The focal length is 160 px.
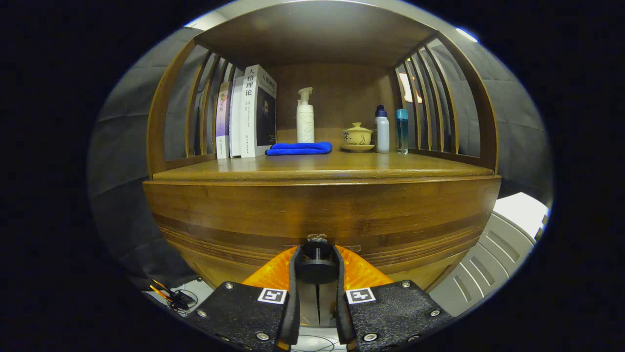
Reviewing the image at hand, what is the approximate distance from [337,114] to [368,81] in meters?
0.18

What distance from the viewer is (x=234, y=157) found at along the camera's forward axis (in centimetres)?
34.3

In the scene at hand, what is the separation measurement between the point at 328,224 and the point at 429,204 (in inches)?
4.32

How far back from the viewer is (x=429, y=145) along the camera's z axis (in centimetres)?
30.5

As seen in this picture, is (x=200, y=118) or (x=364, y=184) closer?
(x=364, y=184)

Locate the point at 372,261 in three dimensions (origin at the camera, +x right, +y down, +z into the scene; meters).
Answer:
(0.063, 0.103, 0.154)

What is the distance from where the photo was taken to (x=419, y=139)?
0.35m

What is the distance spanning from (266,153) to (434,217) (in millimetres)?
338

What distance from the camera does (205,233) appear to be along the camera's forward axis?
161mm

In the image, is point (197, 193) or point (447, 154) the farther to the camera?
point (447, 154)

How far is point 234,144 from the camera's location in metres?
0.33

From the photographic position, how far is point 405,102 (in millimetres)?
390

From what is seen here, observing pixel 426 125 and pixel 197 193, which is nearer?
pixel 197 193

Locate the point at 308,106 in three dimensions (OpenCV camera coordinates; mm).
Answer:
(-21, -213, 353)

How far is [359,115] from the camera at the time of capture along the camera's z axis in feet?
1.46

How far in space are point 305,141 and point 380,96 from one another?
12.44 inches

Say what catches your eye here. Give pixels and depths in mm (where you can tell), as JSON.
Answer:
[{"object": "dark knob", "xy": [316, 264], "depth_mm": 113}, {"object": "countertop", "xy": [322, 168]}]

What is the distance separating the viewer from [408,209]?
139 mm
